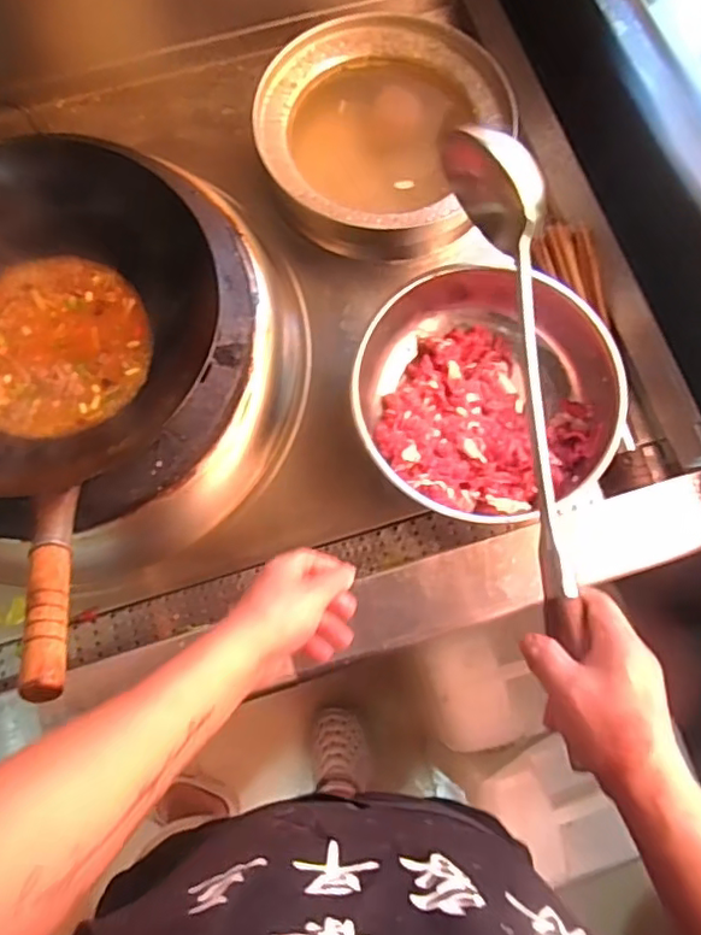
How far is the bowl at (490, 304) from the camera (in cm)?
75.8
